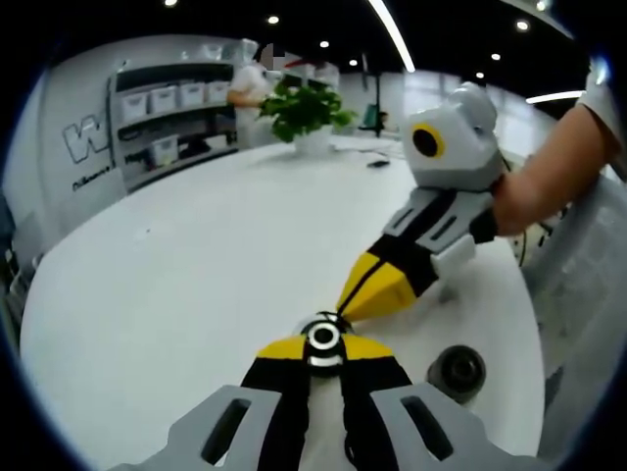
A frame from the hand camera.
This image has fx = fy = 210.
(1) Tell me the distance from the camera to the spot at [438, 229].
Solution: About 0.121 m
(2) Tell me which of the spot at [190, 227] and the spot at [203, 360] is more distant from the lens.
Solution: The spot at [190, 227]
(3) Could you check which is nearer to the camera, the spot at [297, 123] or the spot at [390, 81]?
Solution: The spot at [297, 123]
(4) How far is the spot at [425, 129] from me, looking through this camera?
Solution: About 0.119 m
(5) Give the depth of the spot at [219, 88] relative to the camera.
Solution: About 1.632 m
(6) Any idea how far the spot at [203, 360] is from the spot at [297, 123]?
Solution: About 0.748 m
